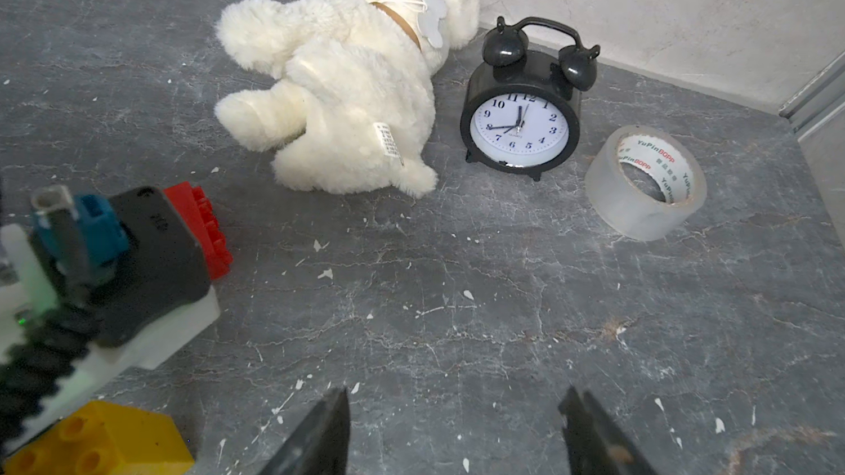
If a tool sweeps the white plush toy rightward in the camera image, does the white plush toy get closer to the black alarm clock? yes
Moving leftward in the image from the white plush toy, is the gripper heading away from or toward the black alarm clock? away from
